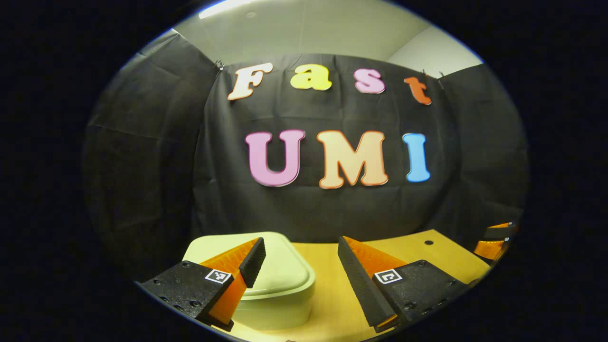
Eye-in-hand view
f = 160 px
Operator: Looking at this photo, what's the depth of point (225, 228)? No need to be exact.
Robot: 72 cm
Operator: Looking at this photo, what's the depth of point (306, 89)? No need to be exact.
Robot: 69 cm
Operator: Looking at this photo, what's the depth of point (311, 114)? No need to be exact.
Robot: 68 cm
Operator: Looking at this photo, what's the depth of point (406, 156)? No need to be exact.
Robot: 62 cm
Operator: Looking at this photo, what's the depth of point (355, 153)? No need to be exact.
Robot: 66 cm
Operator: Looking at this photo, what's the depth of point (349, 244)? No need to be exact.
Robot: 12 cm
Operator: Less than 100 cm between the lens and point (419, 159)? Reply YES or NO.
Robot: YES
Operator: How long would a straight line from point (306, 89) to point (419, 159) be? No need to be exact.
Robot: 73 cm
